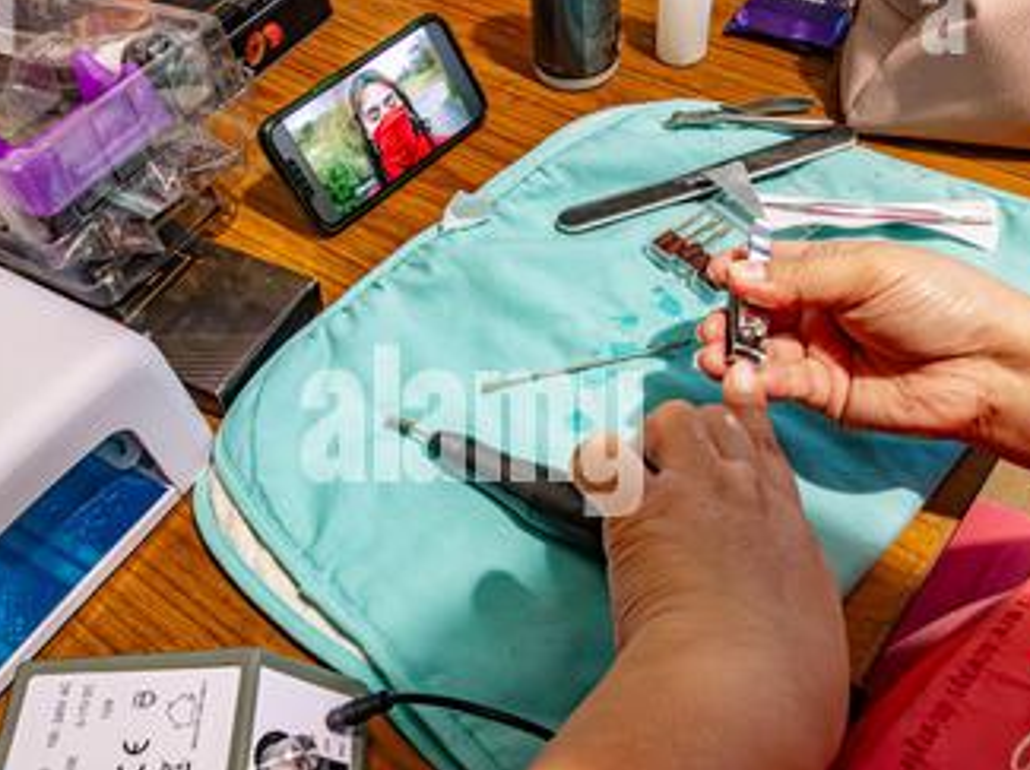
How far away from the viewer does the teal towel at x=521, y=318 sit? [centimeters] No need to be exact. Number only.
59
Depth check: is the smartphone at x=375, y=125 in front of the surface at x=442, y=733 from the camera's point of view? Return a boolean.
false
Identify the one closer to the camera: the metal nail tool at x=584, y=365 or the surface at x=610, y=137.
metal nail tool at x=584, y=365
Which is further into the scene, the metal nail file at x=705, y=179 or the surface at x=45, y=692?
metal nail file at x=705, y=179
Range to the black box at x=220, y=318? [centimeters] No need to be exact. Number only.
60
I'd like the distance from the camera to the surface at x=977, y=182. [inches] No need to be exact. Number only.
24
